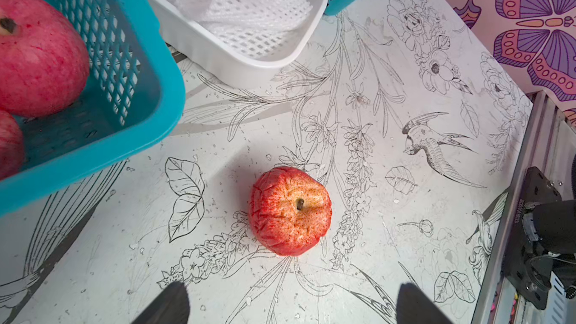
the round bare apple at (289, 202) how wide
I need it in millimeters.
64
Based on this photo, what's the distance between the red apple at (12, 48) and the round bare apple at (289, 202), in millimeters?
195
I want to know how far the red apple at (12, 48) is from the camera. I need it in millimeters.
167
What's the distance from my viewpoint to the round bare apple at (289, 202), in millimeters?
218
